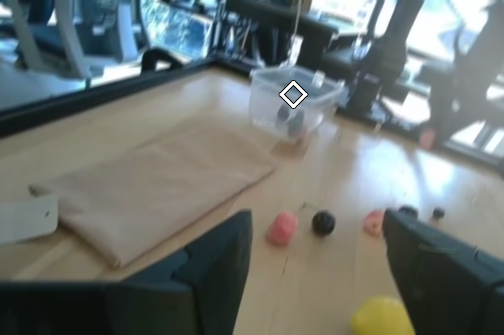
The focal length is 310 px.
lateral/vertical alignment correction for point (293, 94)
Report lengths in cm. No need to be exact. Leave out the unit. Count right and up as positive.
+0, +1
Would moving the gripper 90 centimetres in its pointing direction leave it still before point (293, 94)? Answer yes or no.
No.
